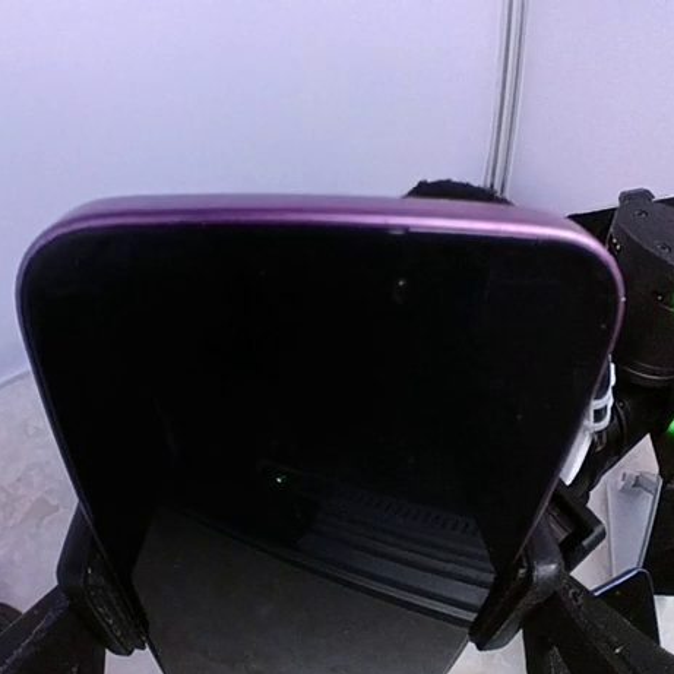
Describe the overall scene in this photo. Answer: Two black gripper fingers are on either side of a dark, glossy object with rounded corners and a purple edge, which fills much of the view. Behind it are plain pale panels with a metal strip between them, and a light, mottled surface shows below. Black mechanical equipment stands on the right.
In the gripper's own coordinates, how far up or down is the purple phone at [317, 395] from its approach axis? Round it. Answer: 5cm up
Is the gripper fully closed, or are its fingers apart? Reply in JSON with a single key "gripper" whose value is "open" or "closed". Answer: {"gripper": "open"}
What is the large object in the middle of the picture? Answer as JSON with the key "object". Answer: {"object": "phone"}
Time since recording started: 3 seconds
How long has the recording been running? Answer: 3 seconds
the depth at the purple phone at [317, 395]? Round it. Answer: 7cm
